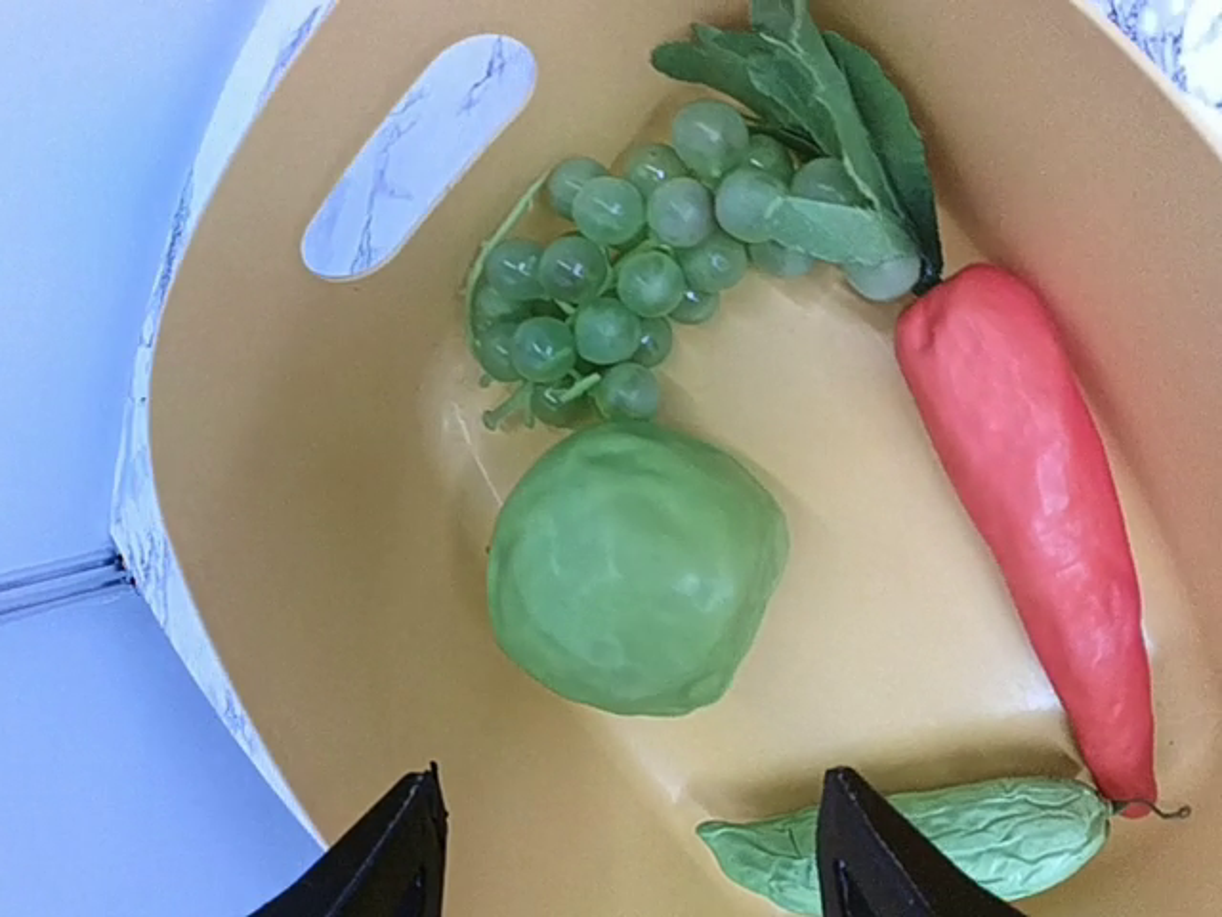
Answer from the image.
1. If this photo were rotated 90 degrees clockwise, would the round green cabbage end up below or above the orange-red carrot?
Above.
2. Suppose this picture is shown in a mirrored, selfie-style preview. Does the orange-red carrot appear on the left or right side of the round green cabbage?
Left.
3. If a loop walks image rows from top to bottom, which of the bumpy green gourd or the orange-red carrot does it hit first?
The orange-red carrot.
4. Cropping away the half of the image with the bumpy green gourd, which half would be kept, right or left?
Left.
5. Suppose a robot drags the bumpy green gourd a little to the left. Relative to the image, is that toward the centre or away from the centre?
Toward the centre.
